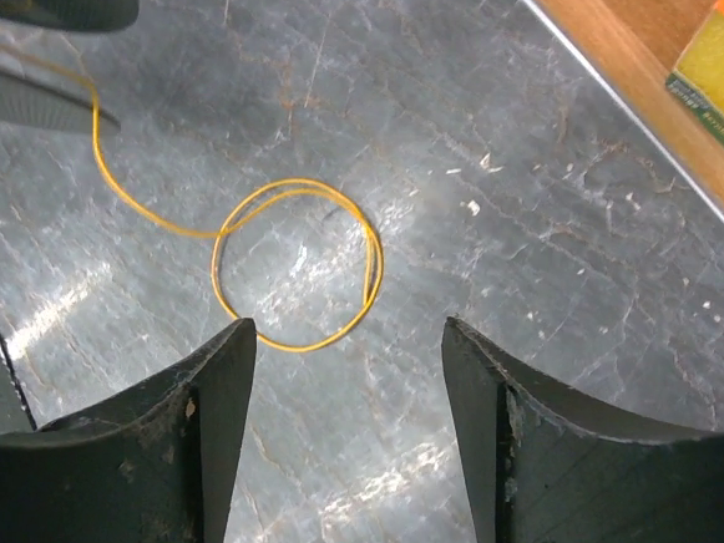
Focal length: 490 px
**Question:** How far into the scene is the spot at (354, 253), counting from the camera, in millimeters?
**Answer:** 285 millimeters

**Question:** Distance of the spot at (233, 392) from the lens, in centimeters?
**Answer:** 12.3 centimeters

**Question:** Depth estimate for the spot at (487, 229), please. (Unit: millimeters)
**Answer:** 261 millimeters

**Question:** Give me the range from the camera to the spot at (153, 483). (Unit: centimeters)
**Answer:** 7.5 centimeters

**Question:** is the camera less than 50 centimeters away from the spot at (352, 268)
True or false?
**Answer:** true

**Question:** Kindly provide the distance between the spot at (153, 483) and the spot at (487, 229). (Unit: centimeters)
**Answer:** 21.8 centimeters

